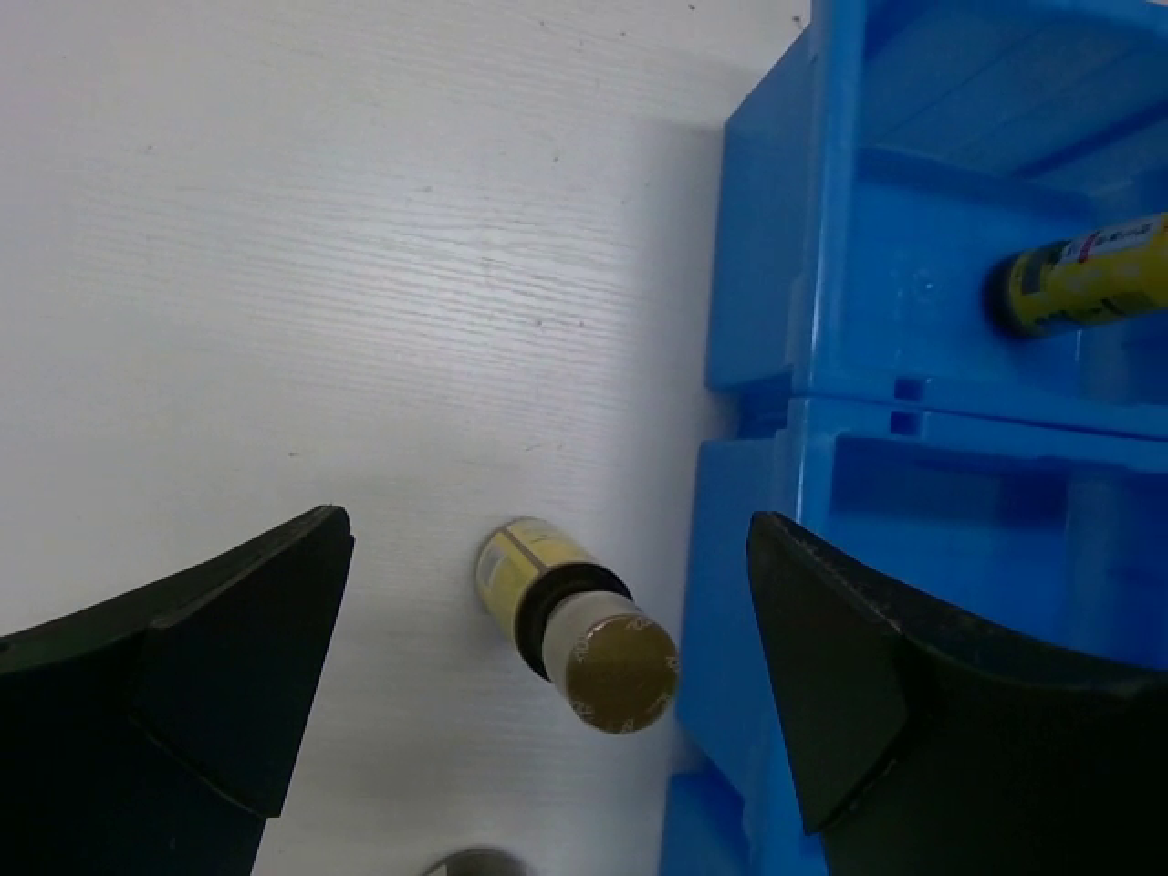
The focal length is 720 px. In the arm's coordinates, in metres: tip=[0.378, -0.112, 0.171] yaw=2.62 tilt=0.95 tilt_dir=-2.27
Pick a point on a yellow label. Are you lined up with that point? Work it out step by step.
Yellow label: at (530, 546)
Where the gripper would land, going straight down: (468, 500)
Offset right in the picture ≈ 0.017 m
Offset up in the picture ≈ -0.015 m
Picture right, in the arm's axes = (cos(yaw), sin(yaw)) = (cos(2.62), sin(2.62)) = (-0.867, 0.498)
Picture up, in the arm's axes = (-sin(yaw), cos(yaw)) = (-0.498, -0.867)
Move = offset right × picture right + offset up × picture up = 0.017 × (-0.867, 0.498) + (-0.015) × (-0.498, -0.867) = (-0.007, 0.021) m
Target = tip + move = (0.378, -0.112) + (-0.007, 0.021) = (0.371, -0.091) m
Distance to move = √((-0.007)² + 0.021²) = 0.022 m
Lined up (within 0.02 m)? 0.022 ≥ 0.02, so no
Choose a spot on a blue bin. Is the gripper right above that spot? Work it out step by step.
Blue bin: at (926, 141)
Where the gripper would land, going straight down: (468, 500)
Offset right in the picture ≈ 0.208 m
Offset up in the picture ≈ 0.168 m
Picture right, in the arm's axes = (cos(yaw), sin(yaw)) = (cos(2.62), sin(2.62)) = (-0.867, 0.498)
Picture up, in the arm's axes = (-sin(yaw), cos(yaw)) = (-0.498, -0.867)
Move = offset right × picture right + offset up × picture up = 0.208 × (-0.867, 0.498) + 0.168 × (-0.498, -0.867) = (-0.264, -0.042) m
Target = tip + move = (0.378, -0.112) + (-0.264, -0.042) = (0.114, -0.154) m
Distance to move = √((-0.264)² + (-0.042)²) = 0.267 m
Lined up (within 0.02 m)? 0.267 ≥ 0.02, so no
